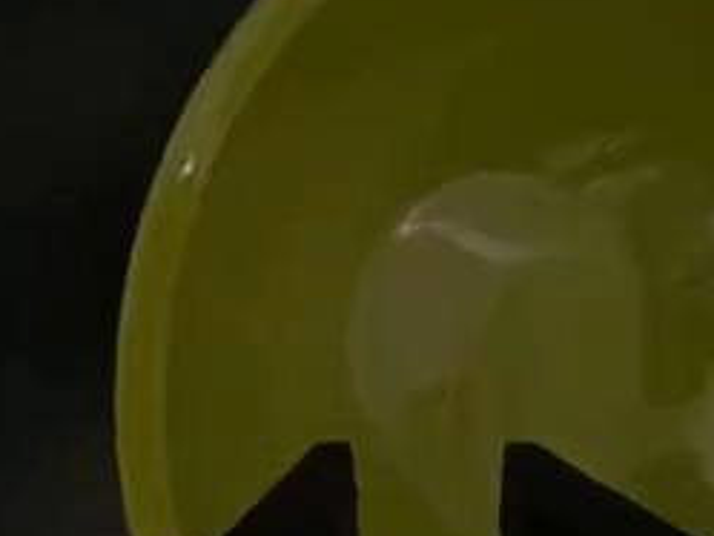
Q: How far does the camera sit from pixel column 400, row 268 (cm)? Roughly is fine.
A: 23 cm.
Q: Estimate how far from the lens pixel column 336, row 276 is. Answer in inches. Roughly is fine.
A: 8 in.
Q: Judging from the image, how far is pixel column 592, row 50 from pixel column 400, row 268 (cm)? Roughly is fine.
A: 7 cm.
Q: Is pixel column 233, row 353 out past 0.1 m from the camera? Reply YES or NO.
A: YES.
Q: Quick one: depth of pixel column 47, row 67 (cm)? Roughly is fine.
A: 20 cm.
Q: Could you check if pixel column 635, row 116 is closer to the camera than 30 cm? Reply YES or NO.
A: YES.
